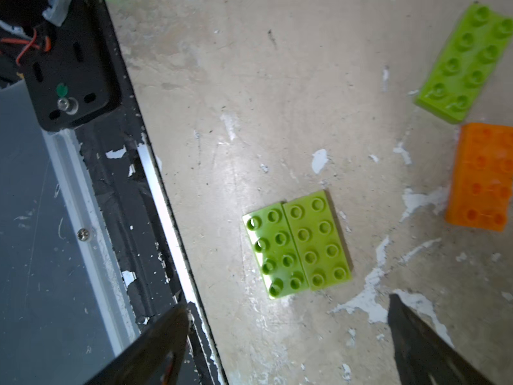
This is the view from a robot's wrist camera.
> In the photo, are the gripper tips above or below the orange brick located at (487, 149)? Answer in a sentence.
The gripper tips appear below the orange brick located at (487, 149) in the photo.
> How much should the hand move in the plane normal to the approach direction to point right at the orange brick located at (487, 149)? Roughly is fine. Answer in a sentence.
In the gripper frame, pointing the fingers straight at the orange brick located at (487, 149) calls for a shift of 13 cm to the right and 5 cm up.
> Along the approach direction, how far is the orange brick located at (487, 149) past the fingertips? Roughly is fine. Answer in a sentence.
Counting only the direction the gripper points, the orange brick located at (487, 149) is ahead of the jaw tips by 8 cm.
